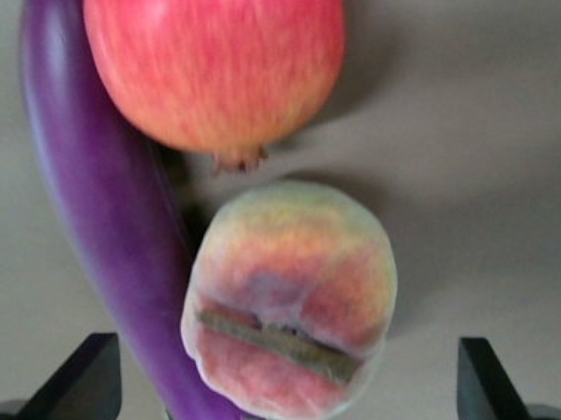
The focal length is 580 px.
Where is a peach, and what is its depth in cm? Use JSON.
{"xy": [290, 299], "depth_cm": 17.1}
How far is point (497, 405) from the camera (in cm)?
11.5
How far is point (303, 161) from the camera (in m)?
0.222
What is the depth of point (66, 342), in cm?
25.9
